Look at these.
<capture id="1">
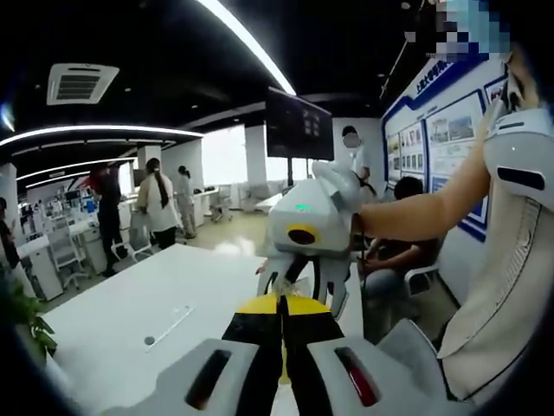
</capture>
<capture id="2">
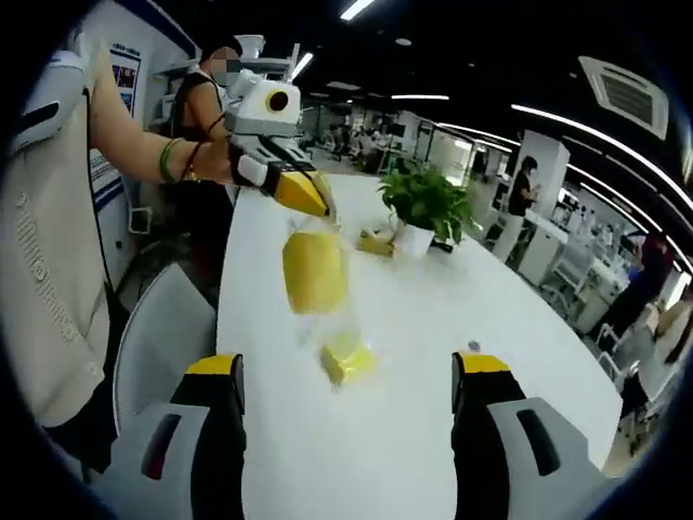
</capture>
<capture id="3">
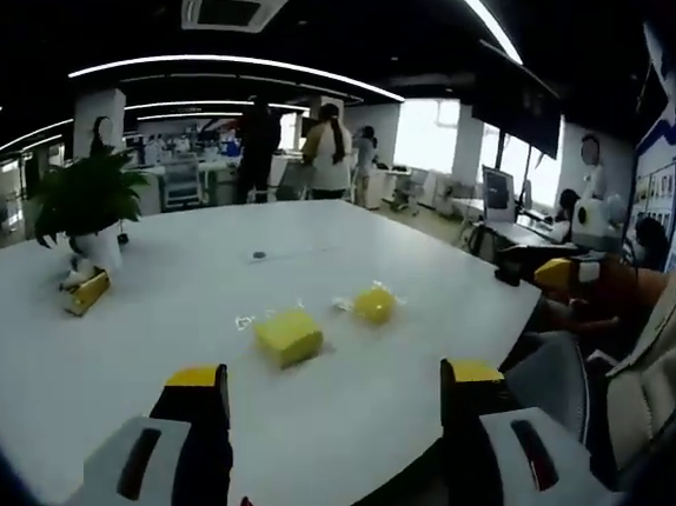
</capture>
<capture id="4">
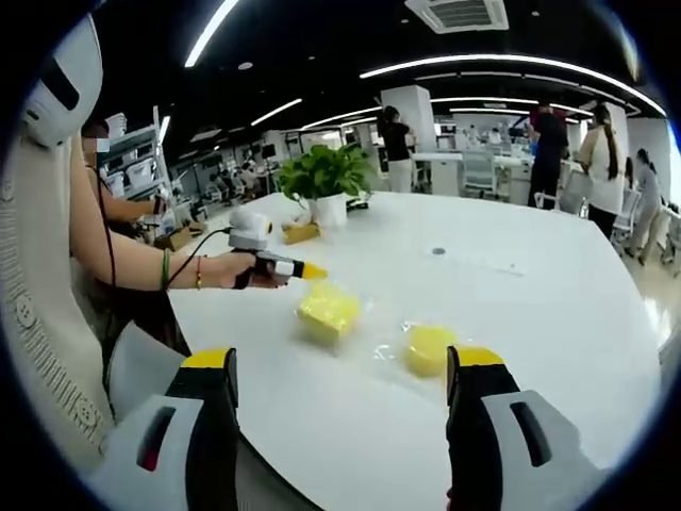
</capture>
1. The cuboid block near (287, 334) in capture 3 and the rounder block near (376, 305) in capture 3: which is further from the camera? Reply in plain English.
Between the cuboid block near (287, 334) in capture 3 and the rounder block near (376, 305) in capture 3, the greater distance from the camera belongs to the rounder block.
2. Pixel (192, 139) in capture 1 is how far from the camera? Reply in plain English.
Pixel (192, 139) in capture 1 appears at a camera distance of 5.42 m.
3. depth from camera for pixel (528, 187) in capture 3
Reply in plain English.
Pixel (528, 187) in capture 3 appears at a camera distance of 1.49 m.
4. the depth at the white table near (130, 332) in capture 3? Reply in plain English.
The white table near (130, 332) in capture 3 has a depth from the camera of 0.31 m.
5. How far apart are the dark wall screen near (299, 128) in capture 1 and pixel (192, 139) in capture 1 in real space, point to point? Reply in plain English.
Going straight from the dark wall screen near (299, 128) in capture 1 to pixel (192, 139) in capture 1 covers 5.78 m.
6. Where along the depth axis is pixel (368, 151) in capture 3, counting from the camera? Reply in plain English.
From where the picture was taken, pixel (368, 151) in capture 3 is about 3.59 m away.
